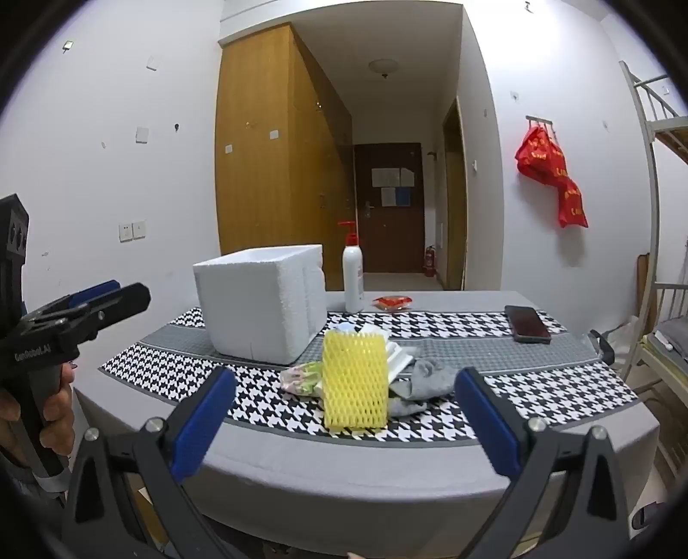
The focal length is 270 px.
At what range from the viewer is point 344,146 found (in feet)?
10.285

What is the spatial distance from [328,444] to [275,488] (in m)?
0.074

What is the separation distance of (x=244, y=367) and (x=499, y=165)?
1.575 metres

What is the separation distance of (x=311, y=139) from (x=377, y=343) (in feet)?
6.641

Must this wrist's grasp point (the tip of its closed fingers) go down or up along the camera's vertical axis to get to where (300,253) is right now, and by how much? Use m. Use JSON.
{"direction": "up", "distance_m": 0.098}

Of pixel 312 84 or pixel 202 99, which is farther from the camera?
pixel 312 84

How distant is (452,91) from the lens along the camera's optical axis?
5.896 ft

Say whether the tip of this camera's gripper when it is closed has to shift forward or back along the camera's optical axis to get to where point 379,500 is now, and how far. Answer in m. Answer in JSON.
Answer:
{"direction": "forward", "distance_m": 0.041}

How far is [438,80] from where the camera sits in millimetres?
2152

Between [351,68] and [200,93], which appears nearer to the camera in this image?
[200,93]

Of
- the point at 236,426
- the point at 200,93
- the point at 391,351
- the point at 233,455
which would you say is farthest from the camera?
the point at 200,93

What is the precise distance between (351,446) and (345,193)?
10.792 feet

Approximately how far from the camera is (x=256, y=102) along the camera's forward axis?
1.388 meters

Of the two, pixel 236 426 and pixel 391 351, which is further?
pixel 391 351

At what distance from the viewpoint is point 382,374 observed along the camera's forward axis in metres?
0.284

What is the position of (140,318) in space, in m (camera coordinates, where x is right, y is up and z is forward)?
(-1.059, -0.135, 1.064)

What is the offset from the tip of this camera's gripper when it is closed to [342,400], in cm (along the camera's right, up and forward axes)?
(-0.3, -7.9, 13.7)

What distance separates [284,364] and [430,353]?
23.1cm

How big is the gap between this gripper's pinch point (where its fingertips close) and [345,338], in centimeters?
17.4

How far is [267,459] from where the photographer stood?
21.5 cm

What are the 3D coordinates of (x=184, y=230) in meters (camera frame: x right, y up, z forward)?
(-0.981, 0.379, 1.372)

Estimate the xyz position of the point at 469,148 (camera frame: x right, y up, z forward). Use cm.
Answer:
(98.9, 114.4, 169.3)

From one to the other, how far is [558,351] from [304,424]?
42.6cm

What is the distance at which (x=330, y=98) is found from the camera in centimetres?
230.3

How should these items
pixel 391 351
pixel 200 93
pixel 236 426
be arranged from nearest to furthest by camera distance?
pixel 236 426 < pixel 391 351 < pixel 200 93

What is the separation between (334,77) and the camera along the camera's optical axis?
2.226 metres

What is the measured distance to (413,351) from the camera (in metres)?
0.367
